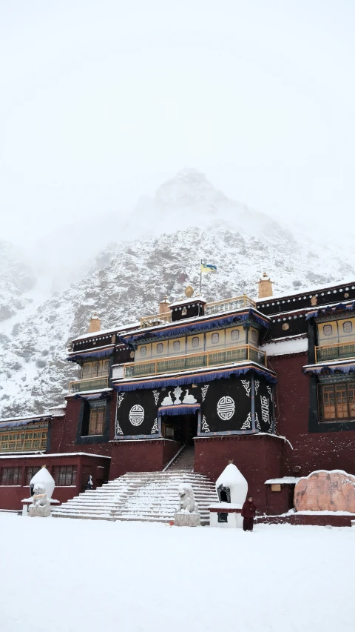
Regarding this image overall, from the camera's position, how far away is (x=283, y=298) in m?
26.3

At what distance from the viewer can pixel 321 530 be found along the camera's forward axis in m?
18.4

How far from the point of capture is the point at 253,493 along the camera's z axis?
73.9ft

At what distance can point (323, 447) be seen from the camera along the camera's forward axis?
75.6 feet

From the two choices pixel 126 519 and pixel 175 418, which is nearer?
pixel 126 519

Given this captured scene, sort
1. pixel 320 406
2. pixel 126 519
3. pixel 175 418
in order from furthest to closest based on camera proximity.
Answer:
pixel 175 418
pixel 320 406
pixel 126 519

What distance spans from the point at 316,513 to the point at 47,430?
1876cm

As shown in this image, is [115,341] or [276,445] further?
[115,341]

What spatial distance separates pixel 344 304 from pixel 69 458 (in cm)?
1503

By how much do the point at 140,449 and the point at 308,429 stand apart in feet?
26.8

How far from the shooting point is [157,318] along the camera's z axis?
3031 centimetres

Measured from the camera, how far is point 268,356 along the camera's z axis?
25.7 metres

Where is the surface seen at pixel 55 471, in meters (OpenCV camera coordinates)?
(-6.17, 7.83, 27.41)

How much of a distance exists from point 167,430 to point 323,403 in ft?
25.9

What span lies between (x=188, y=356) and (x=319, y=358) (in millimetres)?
6252

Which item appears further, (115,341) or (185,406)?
(115,341)

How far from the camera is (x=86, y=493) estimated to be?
24.1 m

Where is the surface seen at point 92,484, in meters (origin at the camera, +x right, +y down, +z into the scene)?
(-4.22, 8.39, 27.06)

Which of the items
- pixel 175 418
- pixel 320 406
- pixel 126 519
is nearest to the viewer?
pixel 126 519

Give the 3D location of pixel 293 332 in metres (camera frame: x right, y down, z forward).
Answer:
(5.44, 0.76, 25.38)

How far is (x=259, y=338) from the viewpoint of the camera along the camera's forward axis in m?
26.3

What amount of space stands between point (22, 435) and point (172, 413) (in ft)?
43.3

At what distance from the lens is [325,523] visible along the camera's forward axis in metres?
19.8
